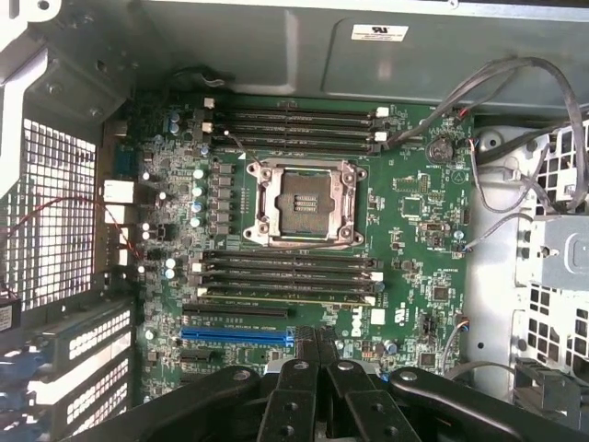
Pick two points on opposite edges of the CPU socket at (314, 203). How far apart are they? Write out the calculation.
Real size ≈ 8.4 cm
Edge pixels: (256, 201), (354, 206)
Size in the image = sqrt((354 - 256)^2 + (206 - 201)^2) = 98 px
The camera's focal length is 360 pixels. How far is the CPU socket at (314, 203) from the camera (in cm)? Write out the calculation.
Depth = focal length * real size / size in the image = 360 * 8.4 / 98 = 30.9 cm
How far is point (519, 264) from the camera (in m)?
0.332
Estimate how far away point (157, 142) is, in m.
0.314
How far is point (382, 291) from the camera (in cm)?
31.5
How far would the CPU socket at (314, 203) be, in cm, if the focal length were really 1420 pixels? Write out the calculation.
Depth = focal length * real size / size in the image = 1420 * 8.4 / 98 = 121.7 cm
